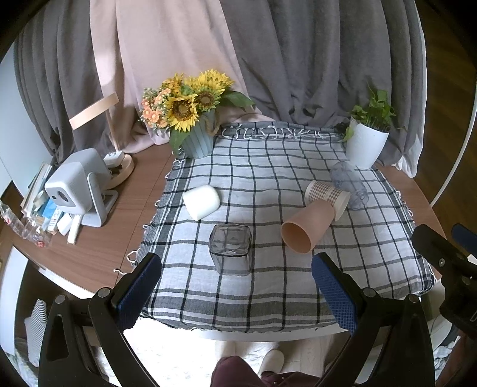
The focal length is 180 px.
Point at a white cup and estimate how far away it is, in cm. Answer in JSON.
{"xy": [201, 201], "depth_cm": 38.5}
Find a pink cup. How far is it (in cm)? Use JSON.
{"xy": [306, 227], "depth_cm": 29.7}
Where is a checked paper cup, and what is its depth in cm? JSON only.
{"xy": [328, 199], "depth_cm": 36.1}
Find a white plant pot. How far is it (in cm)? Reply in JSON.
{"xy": [365, 145], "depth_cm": 44.5}
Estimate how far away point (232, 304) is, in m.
0.282
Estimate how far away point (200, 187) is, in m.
0.399
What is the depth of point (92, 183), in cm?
35.9
